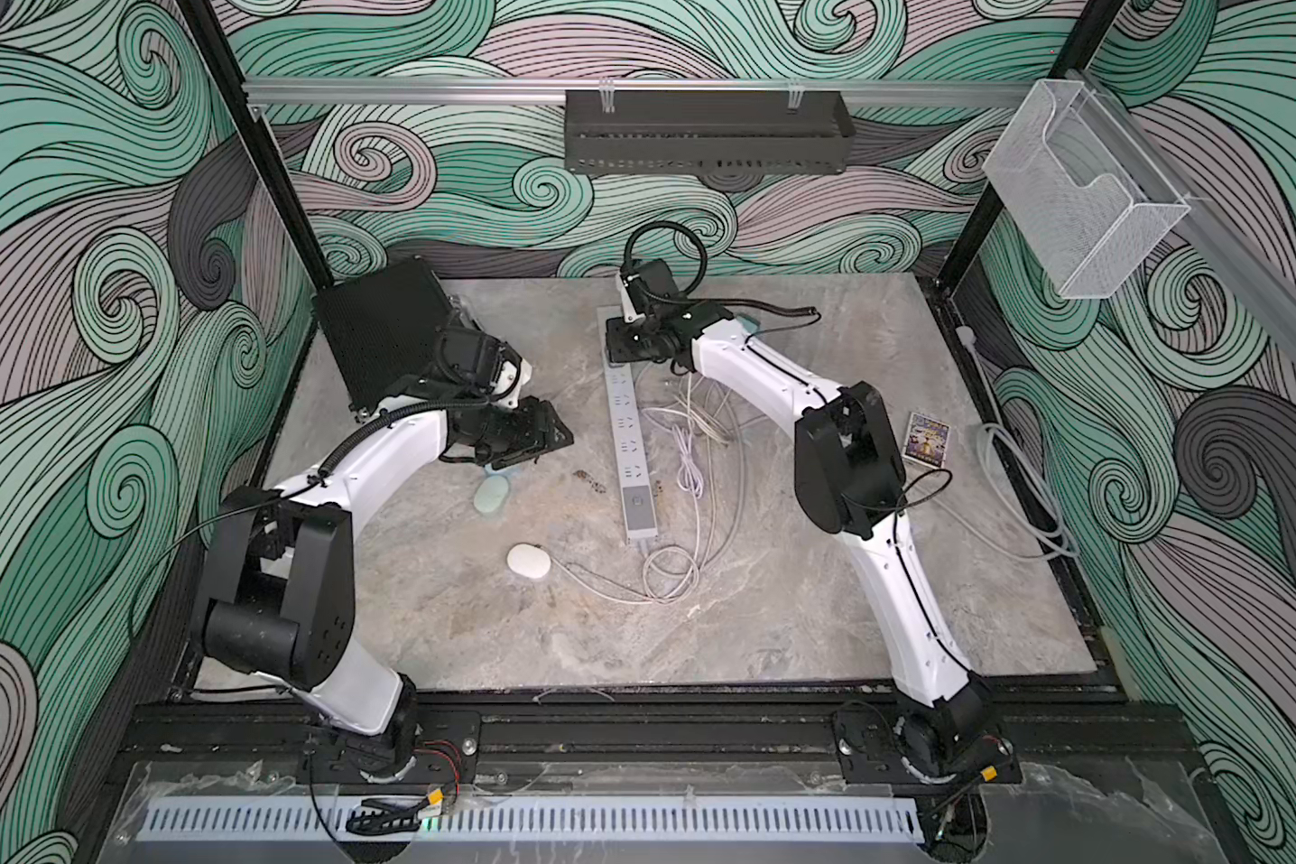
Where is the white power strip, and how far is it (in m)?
(638, 488), 0.934 m
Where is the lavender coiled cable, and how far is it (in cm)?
(689, 476), 95.2 cm
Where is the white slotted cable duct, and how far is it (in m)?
(165, 822), 0.707 m
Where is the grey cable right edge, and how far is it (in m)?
(1023, 507), 0.962 m
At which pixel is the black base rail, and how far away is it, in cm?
(975, 746), 68.5 cm
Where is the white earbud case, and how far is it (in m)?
(529, 560), 0.876 m
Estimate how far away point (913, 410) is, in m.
1.041
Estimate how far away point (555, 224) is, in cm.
118.1
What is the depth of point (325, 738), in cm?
74.9
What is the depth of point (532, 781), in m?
0.731
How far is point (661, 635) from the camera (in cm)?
83.4
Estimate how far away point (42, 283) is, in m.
0.652
